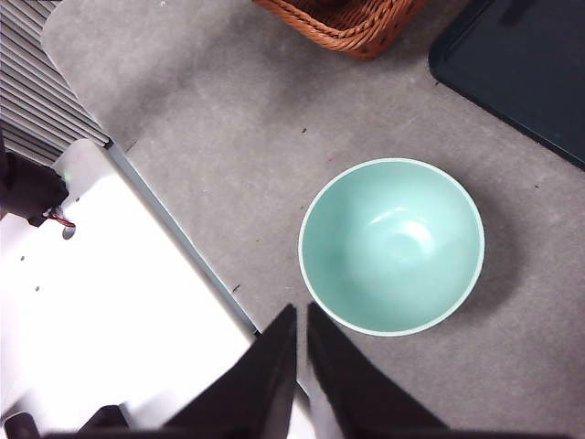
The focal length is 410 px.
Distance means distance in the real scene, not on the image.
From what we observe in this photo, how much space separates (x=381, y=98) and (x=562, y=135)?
14.3 cm

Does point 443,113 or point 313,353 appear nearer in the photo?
point 313,353

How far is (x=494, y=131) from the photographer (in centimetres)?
32.0

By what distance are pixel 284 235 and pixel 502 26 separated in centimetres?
25.0

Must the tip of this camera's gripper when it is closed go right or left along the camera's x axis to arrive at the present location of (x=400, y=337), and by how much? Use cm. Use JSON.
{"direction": "right", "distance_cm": 7.2}

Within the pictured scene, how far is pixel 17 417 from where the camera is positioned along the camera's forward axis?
0.40 m

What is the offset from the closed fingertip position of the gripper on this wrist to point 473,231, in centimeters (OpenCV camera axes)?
(11.1, -2.1, 14.4)

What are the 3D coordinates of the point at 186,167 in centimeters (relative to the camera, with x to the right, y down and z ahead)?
(-11.6, -5.2, 42.5)

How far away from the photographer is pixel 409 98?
0.35m

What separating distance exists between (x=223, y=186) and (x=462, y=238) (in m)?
0.22

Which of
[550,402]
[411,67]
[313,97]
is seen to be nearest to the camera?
[550,402]

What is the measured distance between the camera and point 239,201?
38.8 centimetres

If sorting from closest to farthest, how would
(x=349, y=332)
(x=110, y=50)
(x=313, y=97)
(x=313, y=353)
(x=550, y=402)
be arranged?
1. (x=313, y=353)
2. (x=550, y=402)
3. (x=349, y=332)
4. (x=313, y=97)
5. (x=110, y=50)

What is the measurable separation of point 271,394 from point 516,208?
0.903ft

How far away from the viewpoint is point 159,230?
412 millimetres

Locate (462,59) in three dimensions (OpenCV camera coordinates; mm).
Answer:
(135, -132, 344)

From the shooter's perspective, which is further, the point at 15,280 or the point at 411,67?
the point at 15,280

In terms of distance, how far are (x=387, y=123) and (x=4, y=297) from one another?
45.4 cm

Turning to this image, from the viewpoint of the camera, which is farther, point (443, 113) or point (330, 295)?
point (443, 113)

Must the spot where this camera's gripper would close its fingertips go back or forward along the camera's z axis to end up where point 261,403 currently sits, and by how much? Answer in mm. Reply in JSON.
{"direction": "back", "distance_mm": 51}

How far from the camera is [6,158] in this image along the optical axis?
0.42 meters

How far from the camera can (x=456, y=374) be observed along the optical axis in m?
0.28

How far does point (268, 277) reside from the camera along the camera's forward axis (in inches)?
13.88

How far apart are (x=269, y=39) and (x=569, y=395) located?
40.2cm

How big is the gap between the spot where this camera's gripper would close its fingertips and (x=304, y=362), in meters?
0.21

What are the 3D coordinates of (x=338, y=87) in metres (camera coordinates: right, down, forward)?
(0.036, -0.123, 0.386)

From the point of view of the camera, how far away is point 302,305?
0.34 metres
